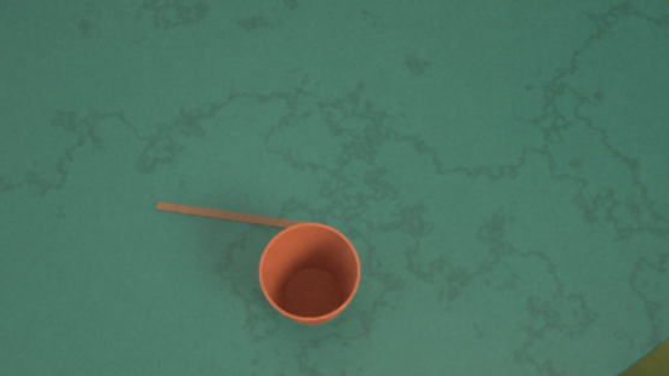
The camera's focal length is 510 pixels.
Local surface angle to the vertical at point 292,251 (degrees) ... 8 deg
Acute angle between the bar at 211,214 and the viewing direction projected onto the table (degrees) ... 83 deg
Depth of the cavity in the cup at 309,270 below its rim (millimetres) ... 89 mm
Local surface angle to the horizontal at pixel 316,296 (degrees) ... 0 deg
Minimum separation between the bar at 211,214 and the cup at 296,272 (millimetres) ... 37 mm
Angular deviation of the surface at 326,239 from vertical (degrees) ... 6 deg
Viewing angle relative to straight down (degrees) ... 26 deg
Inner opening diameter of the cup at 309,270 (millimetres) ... 81 mm
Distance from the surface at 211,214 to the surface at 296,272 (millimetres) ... 114 mm
